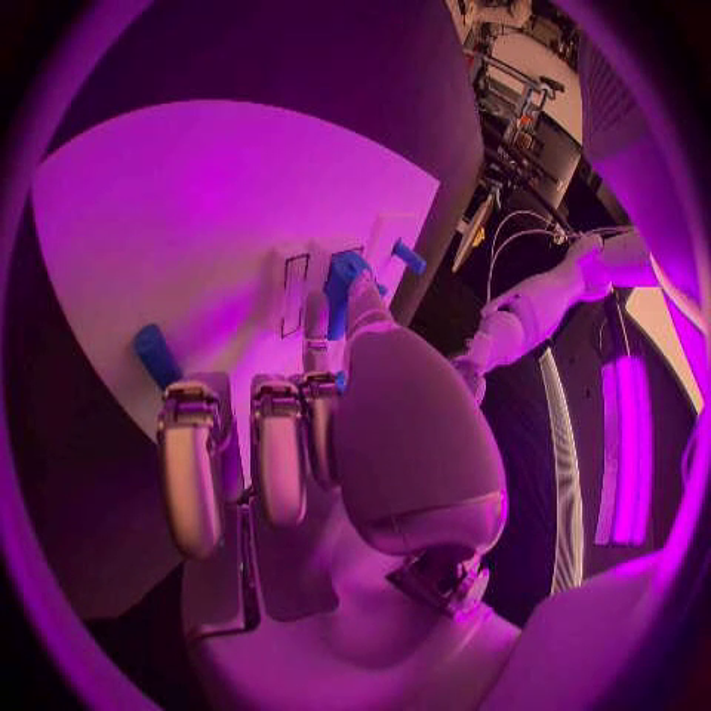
Question: Using depth, how far is pixel (199, 360) from the block seen at (342, 286)? Roughly is fine.
Answer: About 103 mm

Question: What's the depth to pixel (218, 174)? Roughly is fine.
Answer: About 62 mm

Question: Which is further off, the block seen at (342, 286) or pixel (193, 209)?
Answer: The block seen at (342, 286)

Question: Can you measure pixel (193, 209) to pixel (208, 212)? Roughly is fine.
Answer: About 8 mm

Question: Quick one: depth of pixel (317, 261)? Roughly is fine.
Answer: About 127 mm

Question: what's the real distance pixel (317, 261) to pixel (256, 344)
Roughly is fine.
Answer: About 69 mm

